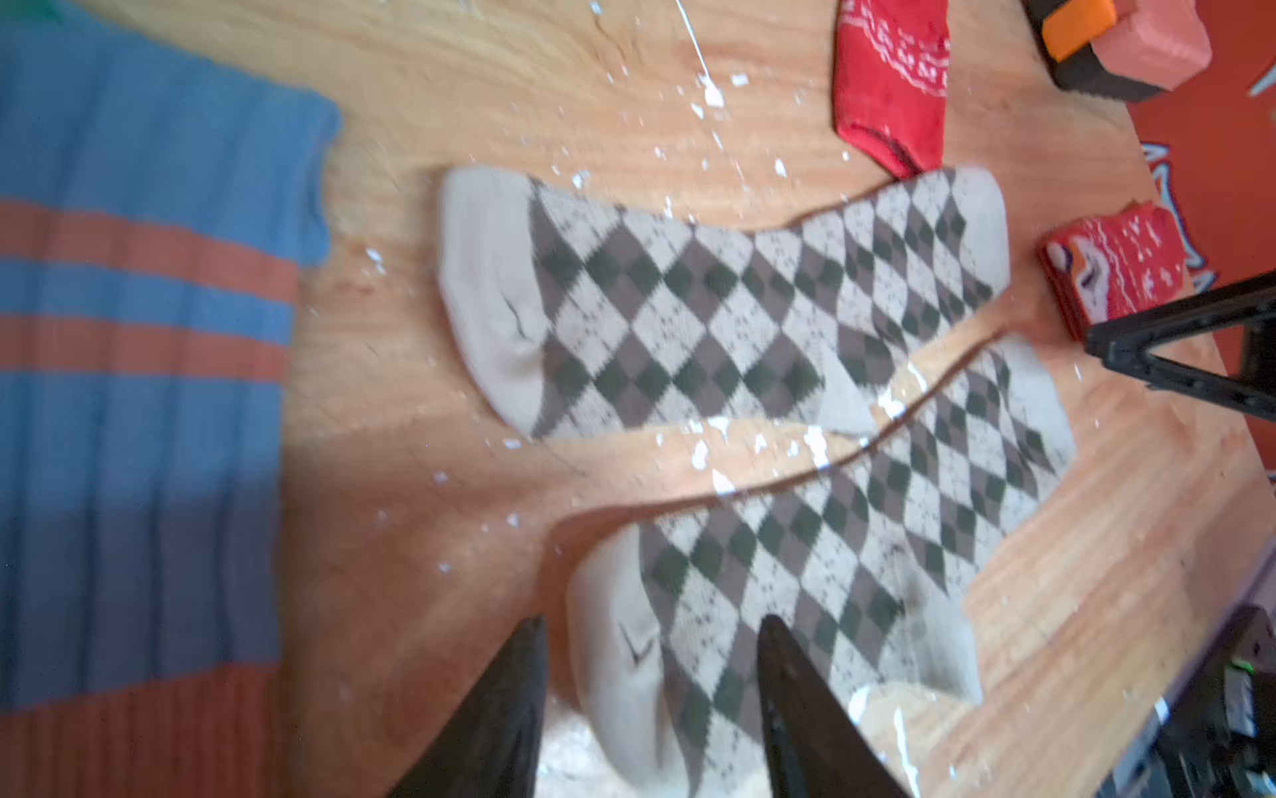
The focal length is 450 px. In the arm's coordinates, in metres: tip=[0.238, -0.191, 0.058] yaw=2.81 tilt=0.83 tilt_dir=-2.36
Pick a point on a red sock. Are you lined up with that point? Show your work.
Red sock: pixel (892, 34)
Where the gripper would land, going straight down: (587, 605)
Offset right in the picture ≈ 0.171 m
Offset up in the picture ≈ 0.274 m
Picture right, in the arm's axes = (cos(yaw), sin(yaw)) = (cos(2.81), sin(2.81)) = (-0.946, 0.326)
Picture up, in the arm's axes = (-sin(yaw), cos(yaw)) = (-0.326, -0.946)
Move = offset right × picture right + offset up × picture up = 0.171 × (-0.946, 0.326) + 0.274 × (-0.326, -0.946) = (-0.251, -0.203) m
Goal = tip + move = (0.238, -0.191) + (-0.251, -0.203) = (-0.013, -0.394) m
Distance to move = √((-0.251)² + (-0.203)²) = 0.323 m
Lined up (within 0.02 m)? 0.323 ≥ 0.02, so no
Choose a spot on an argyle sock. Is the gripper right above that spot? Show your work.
Argyle sock: pixel (627, 320)
Where the gripper would land, going straight down: (587, 605)
Offset right in the picture ≈ 0.011 m
Offset up in the picture ≈ 0.085 m
Picture right, in the arm's axes = (cos(yaw), sin(yaw)) = (cos(2.81), sin(2.81)) = (-0.946, 0.326)
Picture up, in the arm's axes = (-sin(yaw), cos(yaw)) = (-0.326, -0.946)
Move = offset right × picture right + offset up × picture up = 0.011 × (-0.946, 0.326) + 0.085 × (-0.326, -0.946) = (-0.038, -0.077) m
Goal = tip + move = (0.238, -0.191) + (-0.038, -0.077) = (0.200, -0.268) m
Distance to move = √((-0.038)² + (-0.077)²) = 0.086 m
Lined up (within 0.02 m)? 0.086 ≥ 0.02, so no
